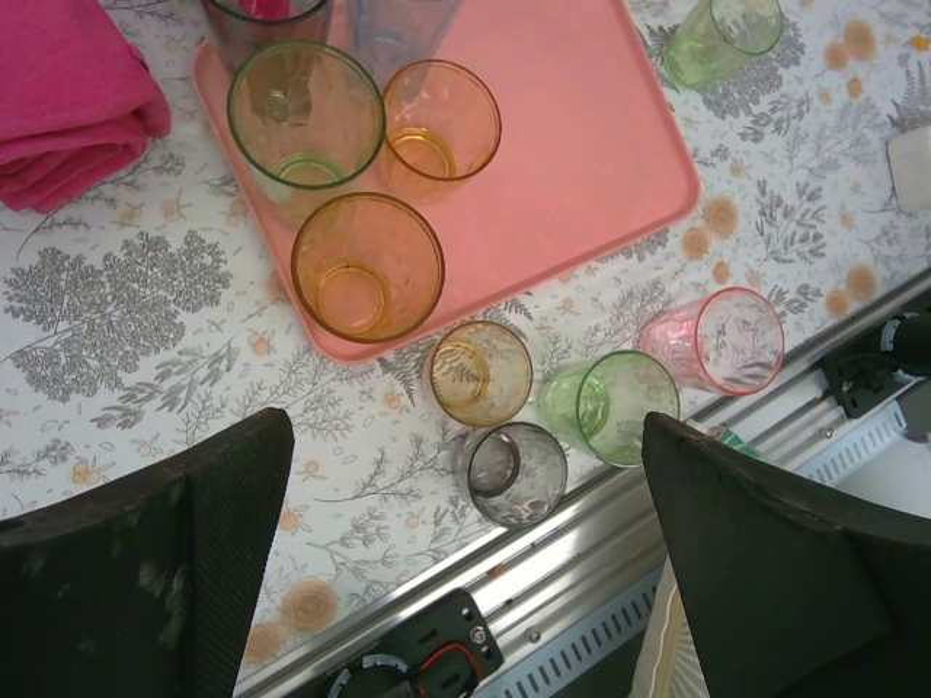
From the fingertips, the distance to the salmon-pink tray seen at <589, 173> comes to 41.4 cm.
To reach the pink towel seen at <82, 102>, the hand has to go left.
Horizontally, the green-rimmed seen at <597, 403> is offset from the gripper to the right.
